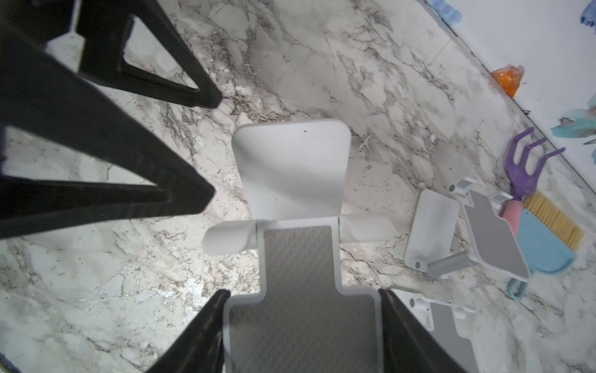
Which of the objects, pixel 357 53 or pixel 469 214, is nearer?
pixel 469 214

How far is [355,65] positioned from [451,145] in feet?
0.633

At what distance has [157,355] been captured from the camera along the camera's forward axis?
9.91 inches

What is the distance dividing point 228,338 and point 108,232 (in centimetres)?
27.1

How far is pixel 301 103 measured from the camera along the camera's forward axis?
0.301m

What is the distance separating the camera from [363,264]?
0.298m

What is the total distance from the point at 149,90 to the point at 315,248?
14.0cm

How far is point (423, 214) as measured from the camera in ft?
1.020

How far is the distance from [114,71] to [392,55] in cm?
35.3

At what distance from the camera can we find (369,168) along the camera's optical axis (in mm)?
309

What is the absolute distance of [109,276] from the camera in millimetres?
251

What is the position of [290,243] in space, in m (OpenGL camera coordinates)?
(-0.004, -0.022, -0.085)

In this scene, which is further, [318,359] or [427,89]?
[427,89]

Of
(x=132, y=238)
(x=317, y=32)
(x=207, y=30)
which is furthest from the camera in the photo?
(x=317, y=32)

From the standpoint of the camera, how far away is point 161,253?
26.1cm

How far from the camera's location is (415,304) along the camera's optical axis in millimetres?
241

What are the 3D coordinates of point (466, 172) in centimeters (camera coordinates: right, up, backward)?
(26.6, 1.8, -33.4)

